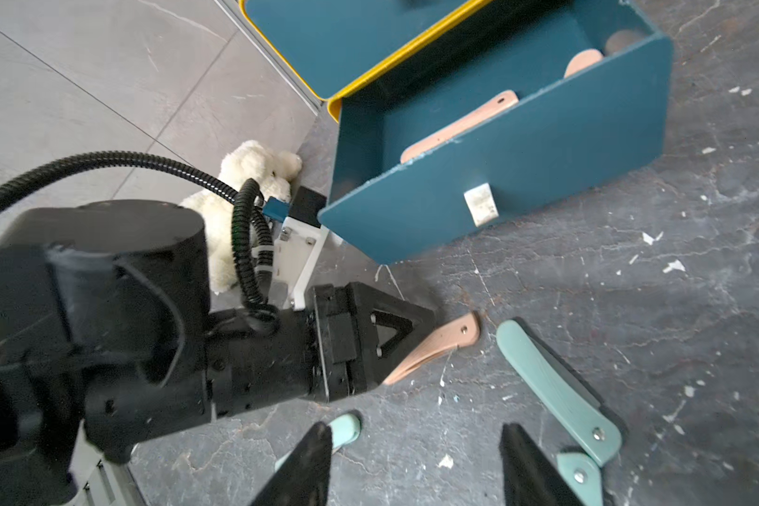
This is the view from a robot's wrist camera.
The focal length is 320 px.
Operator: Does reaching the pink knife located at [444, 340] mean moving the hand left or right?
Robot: right
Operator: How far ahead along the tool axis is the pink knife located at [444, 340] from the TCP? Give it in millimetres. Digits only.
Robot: 145
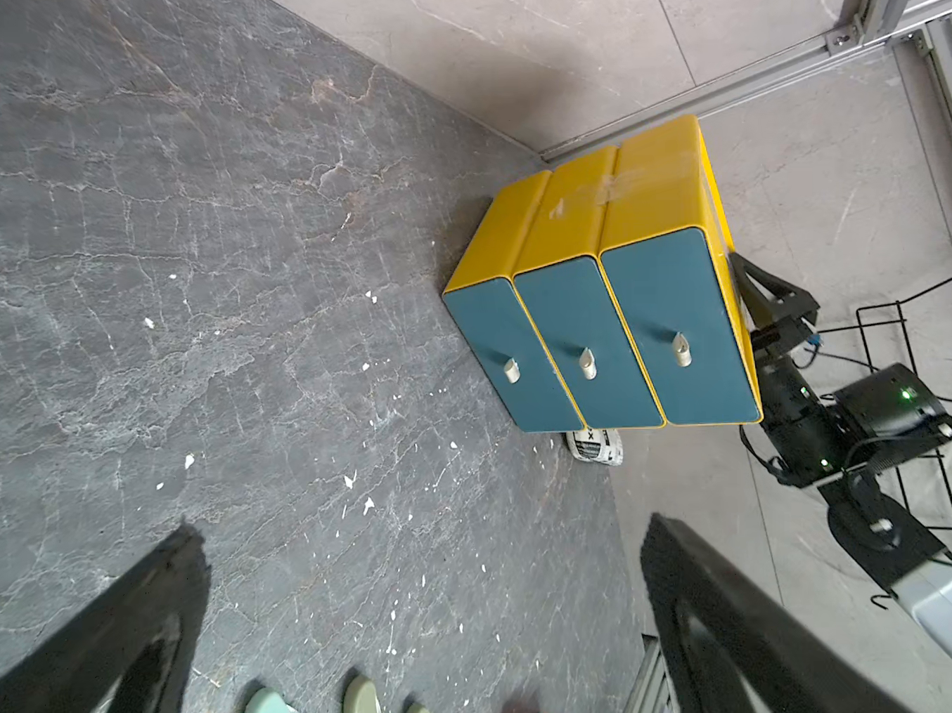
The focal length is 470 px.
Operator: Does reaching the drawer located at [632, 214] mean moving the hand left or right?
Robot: right
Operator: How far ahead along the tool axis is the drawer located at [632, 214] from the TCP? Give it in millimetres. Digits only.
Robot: 292
